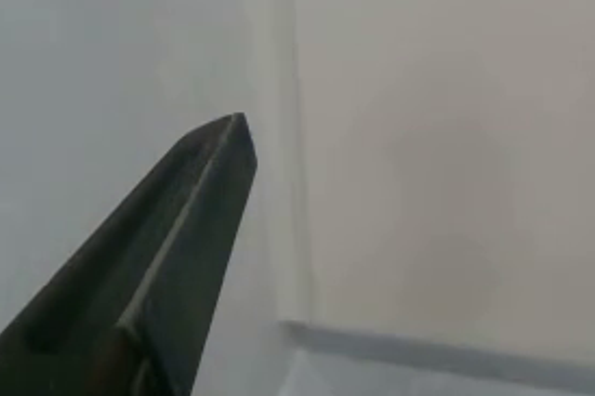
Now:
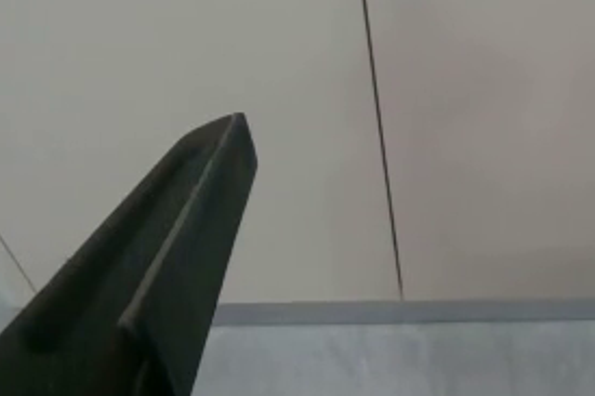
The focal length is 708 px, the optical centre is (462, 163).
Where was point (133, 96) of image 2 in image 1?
[493, 152]
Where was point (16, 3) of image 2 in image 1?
[434, 61]
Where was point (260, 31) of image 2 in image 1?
out of view
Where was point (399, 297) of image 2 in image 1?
out of view
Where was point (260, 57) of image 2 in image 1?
out of view
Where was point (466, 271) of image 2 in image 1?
out of view
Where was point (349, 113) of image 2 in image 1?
out of view
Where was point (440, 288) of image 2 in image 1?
out of view
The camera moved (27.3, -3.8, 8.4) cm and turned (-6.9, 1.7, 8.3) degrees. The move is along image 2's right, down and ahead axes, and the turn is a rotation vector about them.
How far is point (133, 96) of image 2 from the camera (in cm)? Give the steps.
Same point in image 1: (493, 152)
Lens distortion: small
Without the rotation = (493, 152) rotated by (6.9, -1.7, -8.3) degrees = (464, 64)
Disparity in x = 464 - 133 = 331 px
Pixels from centre = 464 - 462 = 2 px
Depth = (focal length * move right - pixels from centre * move ahead) / disparity = (708 * 27.3 - 2 * 8.4) / 331 = (19328.4 - 16.8) / 331 = 19311.6 / 331 = 58.3 cm
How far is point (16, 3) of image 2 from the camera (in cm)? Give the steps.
Same point in image 1: (434, 61)
Lens distortion: small
Without the rotation = (434, 61) rotated by (6.9, -1.7, -8.3) degrees = (391, -21)
Disparity in x = 391 - 16 = 375 px
Pixels from centre = 391 - 462 = -71 px
Depth = (focal length * move right - pixels from centre * move ahead) / disparity = (708 * 27.3 - (-71) * 8.4) / 375 = (19328.4 - (-596.4)) / 375 = 19924.8 / 375 = 53.1 cm
